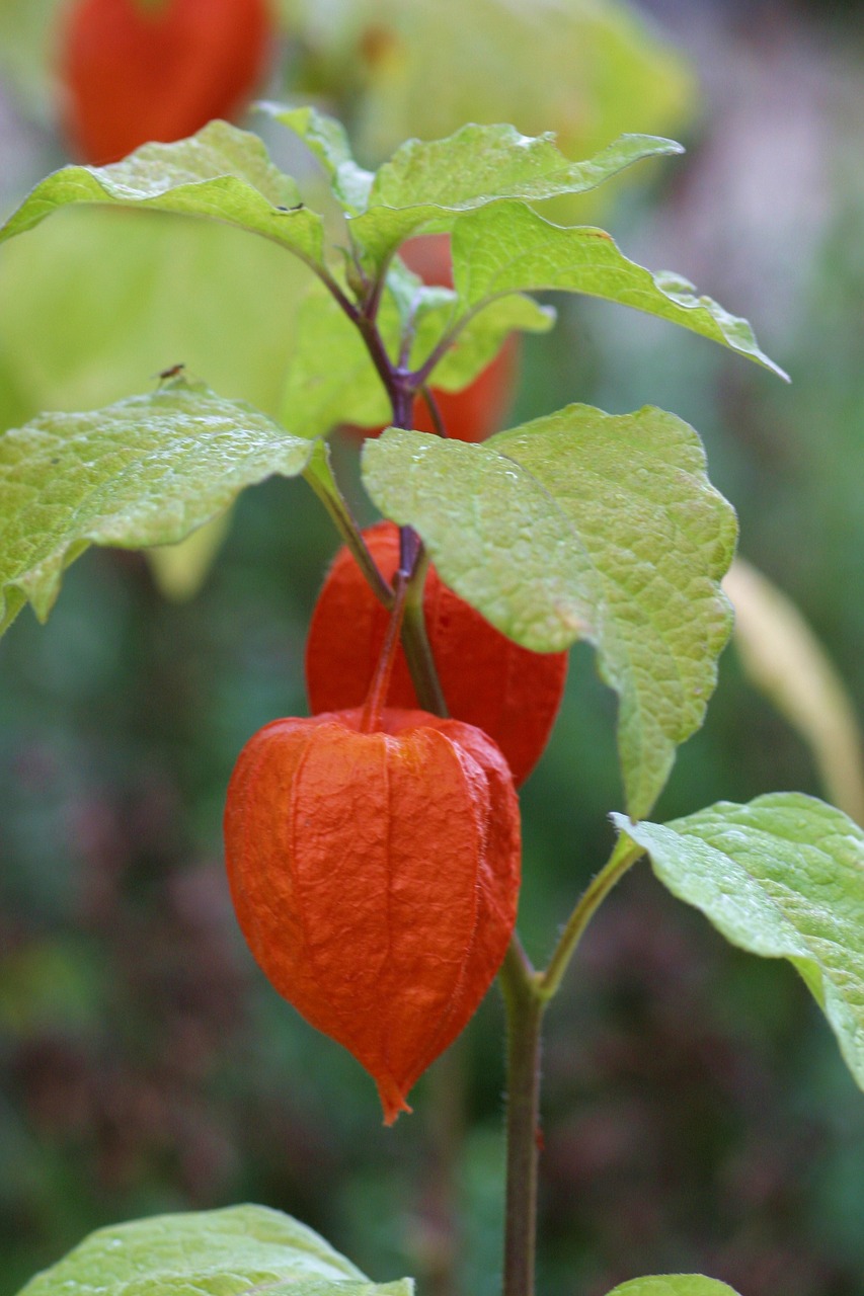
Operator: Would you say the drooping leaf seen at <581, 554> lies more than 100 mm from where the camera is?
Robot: Yes
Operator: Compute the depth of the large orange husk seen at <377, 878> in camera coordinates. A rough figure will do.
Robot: 278 mm
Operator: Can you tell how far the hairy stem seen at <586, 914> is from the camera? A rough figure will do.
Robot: 315 mm
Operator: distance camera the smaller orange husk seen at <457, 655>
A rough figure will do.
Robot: 313 mm
